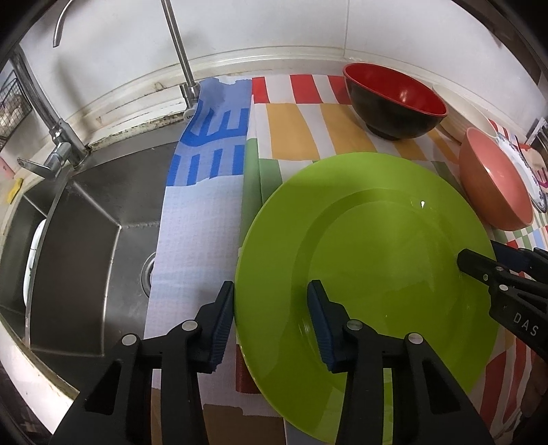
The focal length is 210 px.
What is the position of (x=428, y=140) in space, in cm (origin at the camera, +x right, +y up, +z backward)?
(20.2, 11.9, -19.6)

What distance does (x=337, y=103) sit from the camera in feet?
0.75

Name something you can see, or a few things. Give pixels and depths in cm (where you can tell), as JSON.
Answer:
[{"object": "steel sink", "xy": [91, 218], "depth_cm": 32.0}, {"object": "blue-and-white towel", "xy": [202, 205], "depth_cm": 17.3}, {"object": "faucet", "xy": [58, 151]}, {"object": "lime-green plate", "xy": [370, 260], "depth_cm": 13.2}]

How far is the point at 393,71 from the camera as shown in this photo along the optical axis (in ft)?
0.56

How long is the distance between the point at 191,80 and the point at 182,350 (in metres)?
0.27

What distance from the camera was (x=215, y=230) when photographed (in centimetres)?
15.9

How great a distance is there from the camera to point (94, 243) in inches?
12.81

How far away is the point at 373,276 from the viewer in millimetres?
128

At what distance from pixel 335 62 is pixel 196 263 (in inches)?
13.13

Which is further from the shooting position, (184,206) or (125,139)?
(125,139)

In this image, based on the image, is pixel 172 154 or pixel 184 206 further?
pixel 172 154

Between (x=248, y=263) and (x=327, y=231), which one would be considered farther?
(x=327, y=231)

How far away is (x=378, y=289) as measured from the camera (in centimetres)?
12.4

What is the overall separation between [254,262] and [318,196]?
0.207 ft

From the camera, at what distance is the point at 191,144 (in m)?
0.21

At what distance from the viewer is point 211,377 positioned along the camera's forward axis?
10.9 centimetres

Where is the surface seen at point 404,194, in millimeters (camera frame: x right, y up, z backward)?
(109, 31, -147)

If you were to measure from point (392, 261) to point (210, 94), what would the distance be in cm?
27.4
